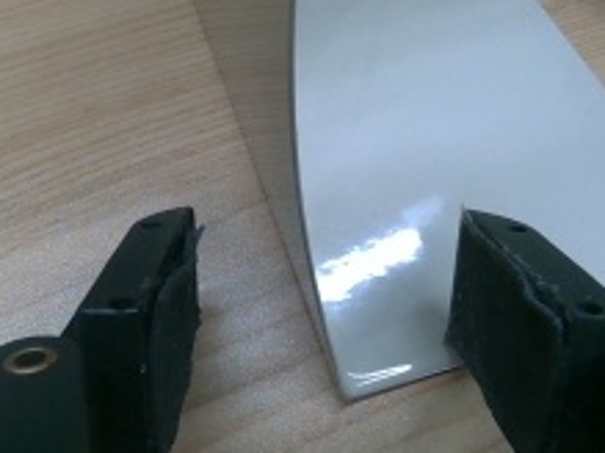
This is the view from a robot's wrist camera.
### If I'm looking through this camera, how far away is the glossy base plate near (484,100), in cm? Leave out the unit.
14.2

